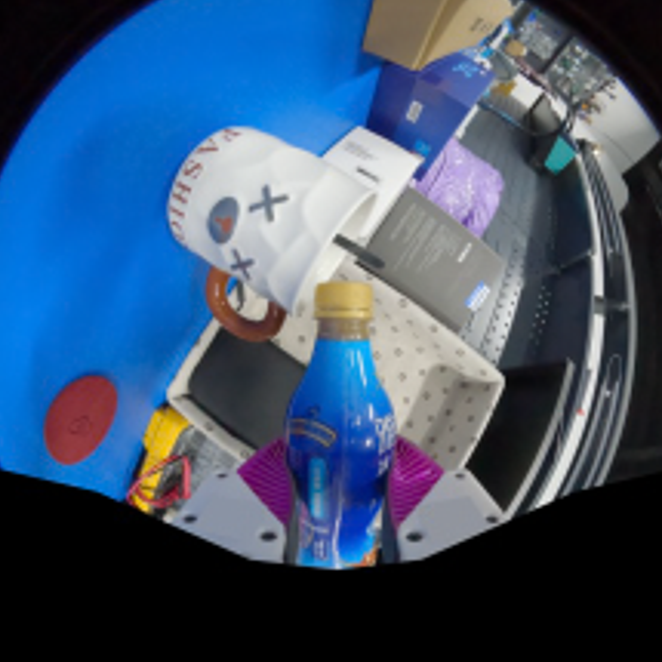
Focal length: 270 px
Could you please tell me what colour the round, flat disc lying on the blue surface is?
Dark red
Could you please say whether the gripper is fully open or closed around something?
Closed around a bottle
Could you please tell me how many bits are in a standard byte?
Eight bits
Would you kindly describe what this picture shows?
A wrist or gripper camera view shows a bottle held between purple ridged fingers, with a white cup decorated with a face, a perforated pale tray and several boxes on a blue surface behind it.
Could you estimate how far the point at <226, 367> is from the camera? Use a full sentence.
The point at <226, 367> appears at a camera distance of 265 mm.
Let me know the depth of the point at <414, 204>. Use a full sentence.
From the look of it, the point at <414, 204> is 325 mm from the camera.
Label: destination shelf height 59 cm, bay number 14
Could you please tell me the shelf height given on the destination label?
59 cm
